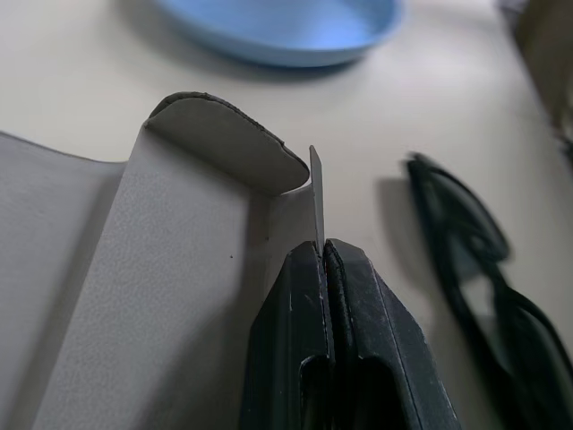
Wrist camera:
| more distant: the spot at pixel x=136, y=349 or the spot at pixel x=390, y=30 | spot at pixel x=390, y=30 |
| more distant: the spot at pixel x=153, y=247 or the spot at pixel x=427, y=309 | spot at pixel x=427, y=309 |
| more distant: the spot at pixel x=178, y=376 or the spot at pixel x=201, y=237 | spot at pixel x=201, y=237 |
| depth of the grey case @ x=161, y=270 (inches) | 3.7 |
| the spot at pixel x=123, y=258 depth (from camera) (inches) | 3.5 |
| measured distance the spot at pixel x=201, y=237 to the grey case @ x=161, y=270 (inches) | 0.7 |
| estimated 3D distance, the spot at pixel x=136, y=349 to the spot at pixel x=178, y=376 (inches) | 0.5 |
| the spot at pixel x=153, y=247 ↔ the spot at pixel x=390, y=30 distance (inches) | 8.8 |
